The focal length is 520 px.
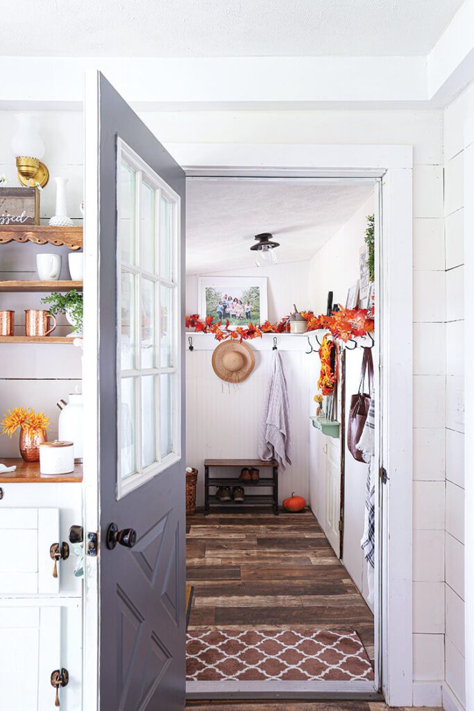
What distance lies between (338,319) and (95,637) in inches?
75.7

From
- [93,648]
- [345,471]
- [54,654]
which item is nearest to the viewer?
[93,648]

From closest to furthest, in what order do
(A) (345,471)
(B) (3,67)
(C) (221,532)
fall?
(B) (3,67) → (A) (345,471) → (C) (221,532)

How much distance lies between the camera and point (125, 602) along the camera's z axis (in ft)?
4.99

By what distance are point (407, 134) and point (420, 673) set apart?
2.15 meters

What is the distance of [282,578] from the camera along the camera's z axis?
11.4 feet

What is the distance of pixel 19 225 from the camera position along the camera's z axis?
1.90m

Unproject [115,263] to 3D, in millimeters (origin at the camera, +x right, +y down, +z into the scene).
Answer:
(-334, -253, 1440)

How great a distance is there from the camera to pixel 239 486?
5211mm

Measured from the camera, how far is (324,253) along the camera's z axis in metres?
4.64

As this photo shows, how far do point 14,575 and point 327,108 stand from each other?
203cm

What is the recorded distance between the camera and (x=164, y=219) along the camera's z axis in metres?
1.89

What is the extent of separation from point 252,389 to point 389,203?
3418 mm

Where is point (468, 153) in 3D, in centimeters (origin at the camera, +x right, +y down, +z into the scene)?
(81, -71, 184)

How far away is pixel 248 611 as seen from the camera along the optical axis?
300cm

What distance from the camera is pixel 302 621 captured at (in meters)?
2.88

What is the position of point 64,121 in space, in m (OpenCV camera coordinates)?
(-0.69, -0.93, 2.08)

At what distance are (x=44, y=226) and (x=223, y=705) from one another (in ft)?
6.49

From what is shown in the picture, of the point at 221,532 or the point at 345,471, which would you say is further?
the point at 221,532

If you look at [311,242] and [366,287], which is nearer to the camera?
[366,287]

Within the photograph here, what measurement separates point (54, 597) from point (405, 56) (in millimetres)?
2268

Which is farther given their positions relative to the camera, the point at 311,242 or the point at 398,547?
the point at 311,242

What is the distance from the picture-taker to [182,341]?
2.02 m
